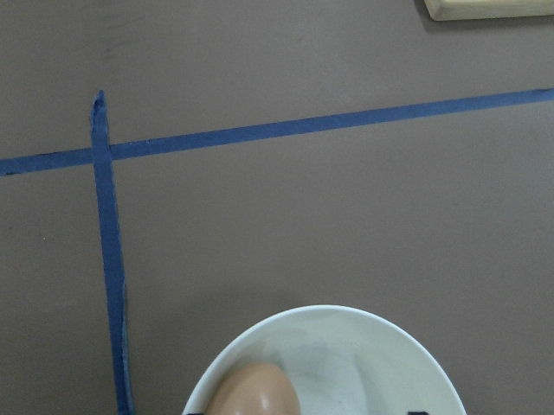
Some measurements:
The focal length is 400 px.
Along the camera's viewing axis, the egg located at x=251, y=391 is 16.8 centimeters out.
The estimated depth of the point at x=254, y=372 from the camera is 17.5 centimeters.
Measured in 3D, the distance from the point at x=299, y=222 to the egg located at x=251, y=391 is 9.8 centimeters.
